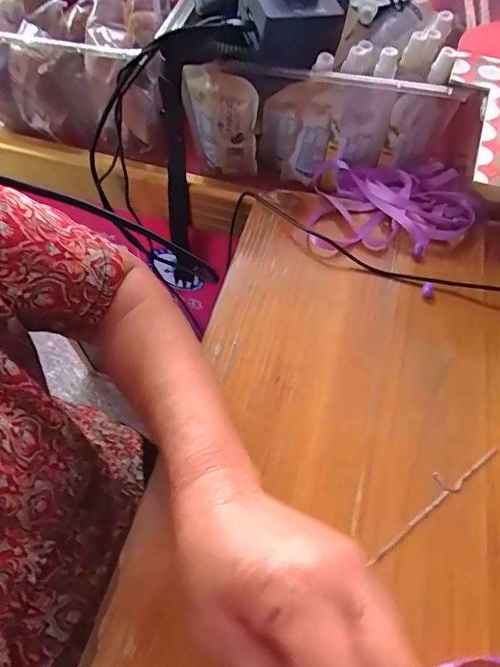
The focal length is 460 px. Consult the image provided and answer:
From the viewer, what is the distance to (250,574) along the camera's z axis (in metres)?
0.171

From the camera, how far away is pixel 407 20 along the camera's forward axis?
1.625 feet

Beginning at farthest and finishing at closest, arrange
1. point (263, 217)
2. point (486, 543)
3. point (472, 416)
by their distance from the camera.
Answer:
point (263, 217)
point (472, 416)
point (486, 543)

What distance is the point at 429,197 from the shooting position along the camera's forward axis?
0.462 meters

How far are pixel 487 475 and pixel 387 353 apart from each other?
0.370 feet

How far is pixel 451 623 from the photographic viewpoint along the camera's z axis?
0.276 metres

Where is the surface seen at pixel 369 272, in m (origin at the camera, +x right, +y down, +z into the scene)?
(0.109, -0.056, 0.413)

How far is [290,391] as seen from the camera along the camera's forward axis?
348 mm

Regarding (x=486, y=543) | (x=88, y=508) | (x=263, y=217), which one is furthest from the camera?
(x=263, y=217)

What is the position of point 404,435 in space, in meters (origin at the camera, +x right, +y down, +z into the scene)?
(0.112, 0.074, 0.331)

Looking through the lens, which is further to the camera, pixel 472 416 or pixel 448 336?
pixel 448 336

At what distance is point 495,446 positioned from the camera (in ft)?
1.046

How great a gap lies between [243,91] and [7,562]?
0.442 m

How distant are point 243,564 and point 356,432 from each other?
0.177 m

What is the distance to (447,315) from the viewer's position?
0.390m

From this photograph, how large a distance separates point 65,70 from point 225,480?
20.31 inches

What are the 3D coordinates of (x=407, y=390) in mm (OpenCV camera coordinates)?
(122, 44, 353)

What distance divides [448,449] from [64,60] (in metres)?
0.555

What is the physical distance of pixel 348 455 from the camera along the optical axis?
1.057 ft

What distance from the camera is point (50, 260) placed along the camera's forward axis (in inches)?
11.05

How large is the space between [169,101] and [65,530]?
0.388 metres

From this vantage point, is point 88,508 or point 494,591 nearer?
point 494,591

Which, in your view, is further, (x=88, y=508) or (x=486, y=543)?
(x=88, y=508)
